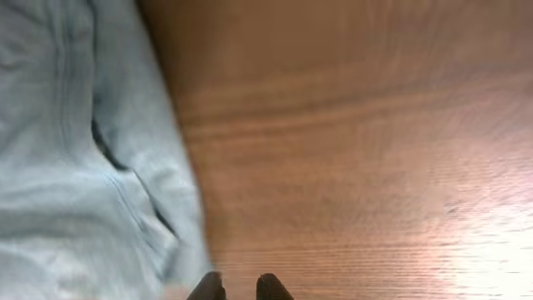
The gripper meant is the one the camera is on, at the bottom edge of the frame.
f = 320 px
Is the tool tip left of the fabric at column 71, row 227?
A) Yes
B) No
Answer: B)
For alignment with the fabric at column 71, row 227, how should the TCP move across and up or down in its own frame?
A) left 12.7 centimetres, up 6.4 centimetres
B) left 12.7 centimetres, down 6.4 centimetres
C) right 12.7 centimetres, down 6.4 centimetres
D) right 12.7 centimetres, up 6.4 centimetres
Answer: B)
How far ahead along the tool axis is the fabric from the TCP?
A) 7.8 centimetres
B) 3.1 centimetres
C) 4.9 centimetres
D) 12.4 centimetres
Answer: D)
